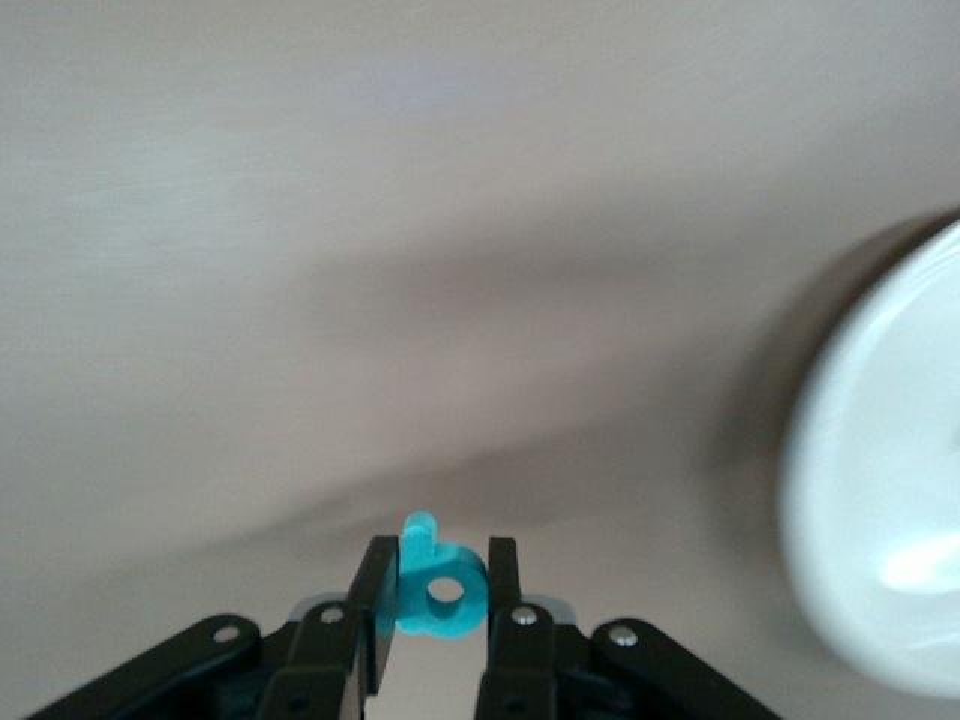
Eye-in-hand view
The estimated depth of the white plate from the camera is 22.0 cm.
